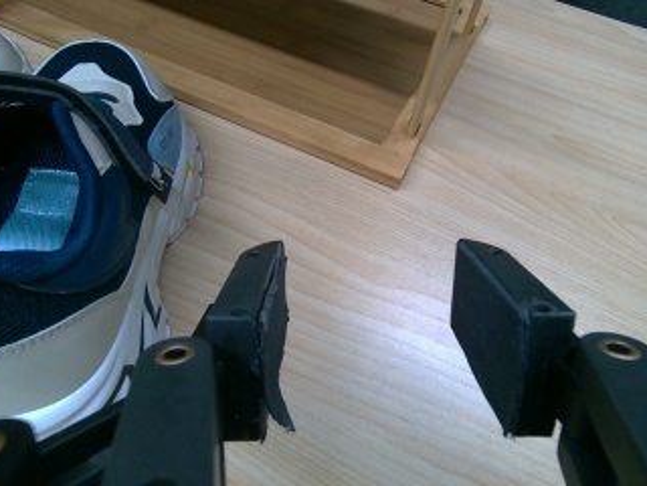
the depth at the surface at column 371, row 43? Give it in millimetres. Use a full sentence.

Measured from the camera, the surface at column 371, row 43 is 338 mm away.

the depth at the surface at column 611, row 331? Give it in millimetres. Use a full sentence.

Measured from the camera, the surface at column 611, row 331 is 225 mm away.

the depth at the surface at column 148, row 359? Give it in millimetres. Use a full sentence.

Measured from the camera, the surface at column 148, row 359 is 67 mm away.

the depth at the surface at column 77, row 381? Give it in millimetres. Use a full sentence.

Measured from the camera, the surface at column 77, row 381 is 152 mm away.

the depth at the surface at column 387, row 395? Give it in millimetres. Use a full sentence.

Measured from the camera, the surface at column 387, row 395 is 200 mm away.

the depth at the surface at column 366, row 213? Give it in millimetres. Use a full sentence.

Measured from the camera, the surface at column 366, row 213 is 255 mm away.

